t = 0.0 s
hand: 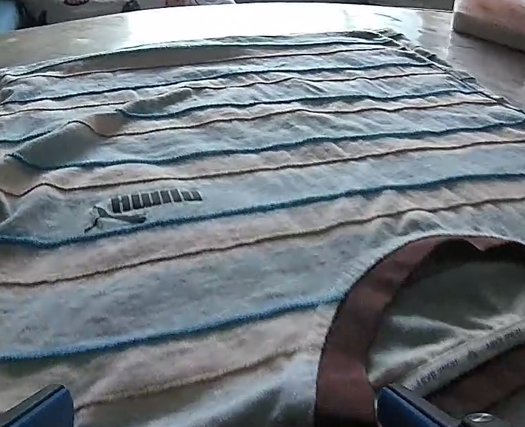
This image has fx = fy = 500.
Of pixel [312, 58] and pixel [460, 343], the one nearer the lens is pixel [460, 343].
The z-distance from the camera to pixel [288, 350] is 170 millimetres.
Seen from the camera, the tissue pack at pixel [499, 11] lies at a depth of 594 millimetres.
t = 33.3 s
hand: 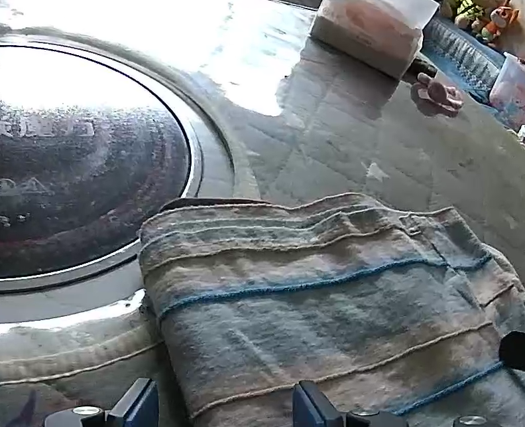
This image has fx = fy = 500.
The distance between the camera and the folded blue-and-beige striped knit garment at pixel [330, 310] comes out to 203 millimetres.
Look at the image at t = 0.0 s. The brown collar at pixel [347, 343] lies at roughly 174 millimetres from the camera.
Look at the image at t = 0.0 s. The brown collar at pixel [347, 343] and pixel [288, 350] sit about 22 millimetres from each other.
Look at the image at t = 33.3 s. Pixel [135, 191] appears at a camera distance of 253 millimetres.
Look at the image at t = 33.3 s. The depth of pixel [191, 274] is 191 millimetres.
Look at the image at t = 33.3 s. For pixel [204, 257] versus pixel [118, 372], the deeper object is pixel [204, 257].
